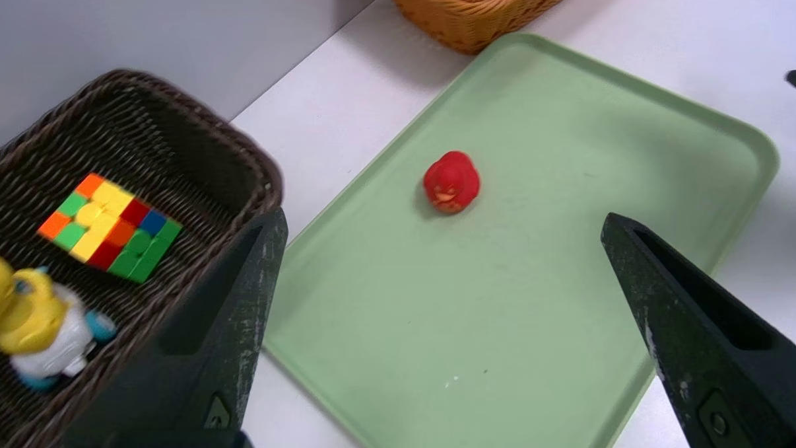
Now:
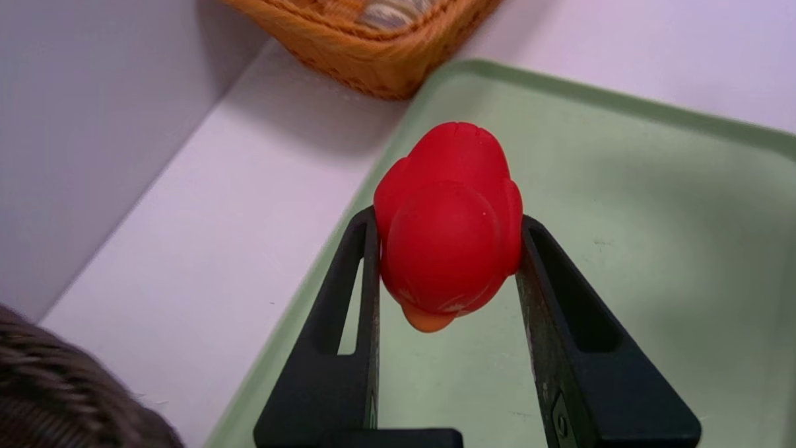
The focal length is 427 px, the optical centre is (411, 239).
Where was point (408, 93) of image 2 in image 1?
[476, 49]
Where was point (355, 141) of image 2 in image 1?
[430, 77]
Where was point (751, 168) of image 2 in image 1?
[716, 146]
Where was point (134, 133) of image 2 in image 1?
[278, 40]
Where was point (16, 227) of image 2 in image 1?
[198, 84]
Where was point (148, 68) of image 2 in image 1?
out of view
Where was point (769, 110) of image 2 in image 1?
[746, 109]
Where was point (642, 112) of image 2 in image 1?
[647, 93]
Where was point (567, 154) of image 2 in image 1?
[583, 112]
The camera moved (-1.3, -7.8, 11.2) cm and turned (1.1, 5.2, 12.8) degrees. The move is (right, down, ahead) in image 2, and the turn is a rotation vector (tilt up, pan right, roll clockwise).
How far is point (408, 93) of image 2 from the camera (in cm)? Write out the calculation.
Match in image 1: (476, 49)
Lens distortion: small
With the camera's turn undone = (476, 49) rotated by (-1.1, -5.2, -12.8) degrees = (395, 54)
Parallax in y = 54 - 93 = -39 px
Pixels from centre = 54 - 239 = -185 px
Depth = (focal length · move down - pixels from centre · move ahead) / parallax = (427 · (-7.8) - (-185) · 11.2) / (-39) = (-3330.6 - (-2072)) / (-39) = -1258.6 / (-39) = 32.3 cm
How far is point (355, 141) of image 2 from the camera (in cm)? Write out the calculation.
Match in image 1: (430, 77)
Lens distortion: small
With the camera's turn undone = (430, 77) rotated by (-1.1, -5.2, -12.8) degrees = (356, 90)
Parallax in y = 90 - 141 = -51 px
Pixels from centre = 90 - 239 = -149 px
Depth = (focal length · move down - pixels from centre · move ahead) / parallax = (427 · (-7.8) - (-149) · 11.2) / (-51) = (-3330.6 - (-1668.8)) / (-51) = -1661.8 / (-51) = 32.6 cm
